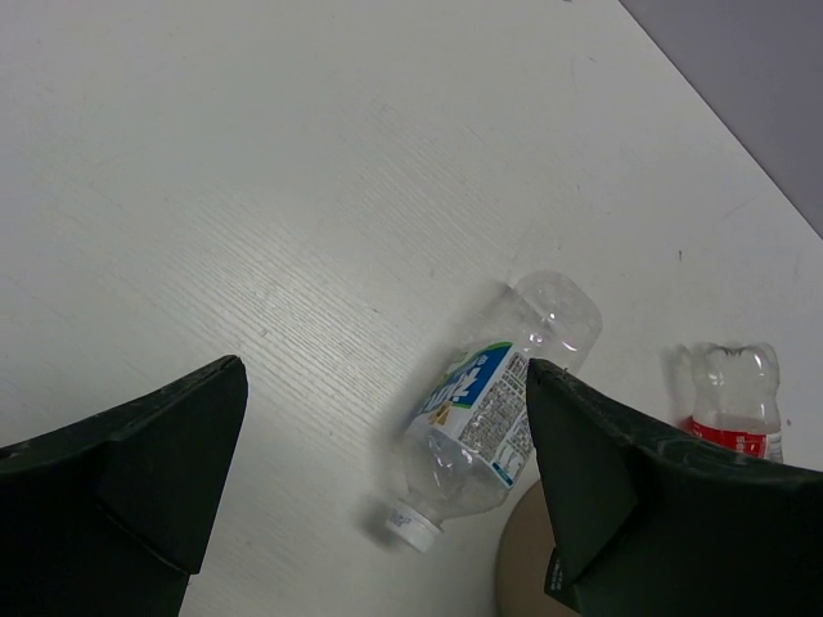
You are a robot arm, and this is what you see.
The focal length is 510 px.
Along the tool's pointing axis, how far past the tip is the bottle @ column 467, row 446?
Approx. 41 millimeters.
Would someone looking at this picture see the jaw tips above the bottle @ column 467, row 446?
Yes.
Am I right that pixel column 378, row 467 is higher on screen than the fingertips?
No.
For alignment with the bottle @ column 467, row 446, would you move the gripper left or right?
Right.
